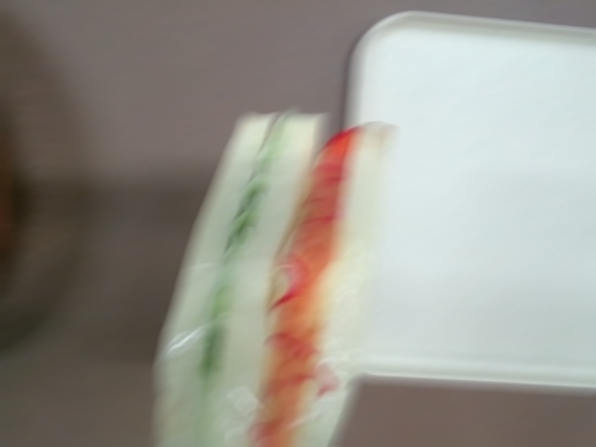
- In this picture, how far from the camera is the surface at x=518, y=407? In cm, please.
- 41.5 centimetres
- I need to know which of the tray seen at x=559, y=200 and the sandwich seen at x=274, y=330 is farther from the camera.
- The tray
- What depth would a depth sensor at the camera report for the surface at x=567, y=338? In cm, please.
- 40.0 centimetres
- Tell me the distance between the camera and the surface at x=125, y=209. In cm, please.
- 38.8 centimetres
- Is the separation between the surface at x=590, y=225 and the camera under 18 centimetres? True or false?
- False
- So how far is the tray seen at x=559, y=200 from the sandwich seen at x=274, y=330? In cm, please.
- 32.3 centimetres
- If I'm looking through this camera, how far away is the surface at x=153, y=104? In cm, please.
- 37.2 centimetres
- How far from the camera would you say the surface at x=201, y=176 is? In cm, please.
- 38.2 centimetres
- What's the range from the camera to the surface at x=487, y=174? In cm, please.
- 37.4 centimetres
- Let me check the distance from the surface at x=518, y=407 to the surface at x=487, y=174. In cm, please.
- 19.8 centimetres
